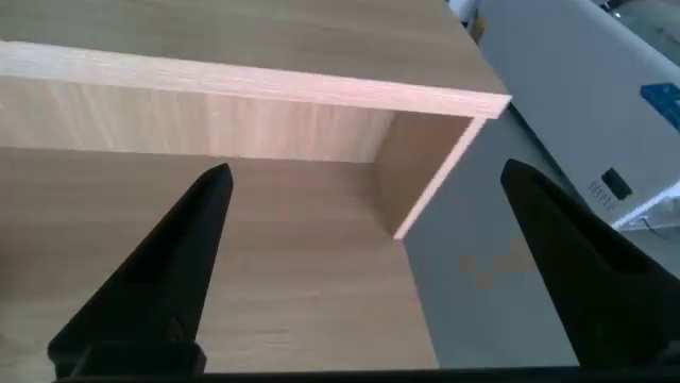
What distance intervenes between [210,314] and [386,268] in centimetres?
22.8

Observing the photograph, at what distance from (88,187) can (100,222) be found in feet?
0.18

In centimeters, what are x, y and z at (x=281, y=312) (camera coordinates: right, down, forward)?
(-6.3, 14.3, 39.4)

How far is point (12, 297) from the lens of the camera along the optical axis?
13.17 inches

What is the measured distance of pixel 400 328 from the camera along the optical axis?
426 mm

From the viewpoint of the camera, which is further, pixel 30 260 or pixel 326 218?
pixel 326 218

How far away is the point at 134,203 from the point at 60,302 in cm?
12.9

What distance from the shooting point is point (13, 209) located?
0.39 meters

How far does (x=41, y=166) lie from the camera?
1.390 ft

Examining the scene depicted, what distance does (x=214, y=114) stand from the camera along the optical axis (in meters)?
0.42

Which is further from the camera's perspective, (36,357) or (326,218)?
(326,218)

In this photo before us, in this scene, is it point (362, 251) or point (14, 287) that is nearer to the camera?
point (14, 287)

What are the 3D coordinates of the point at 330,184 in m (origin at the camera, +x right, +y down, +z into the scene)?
(-0.008, -0.006, 0.522)

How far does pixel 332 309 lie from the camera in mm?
412

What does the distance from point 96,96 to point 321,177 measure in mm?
297

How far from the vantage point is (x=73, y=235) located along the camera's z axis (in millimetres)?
384

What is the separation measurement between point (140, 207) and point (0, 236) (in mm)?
135

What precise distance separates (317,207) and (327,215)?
0.061 ft

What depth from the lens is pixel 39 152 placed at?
434 mm

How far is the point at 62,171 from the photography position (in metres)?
0.42

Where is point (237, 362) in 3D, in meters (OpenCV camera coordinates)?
(-0.102, 0.180, 0.353)
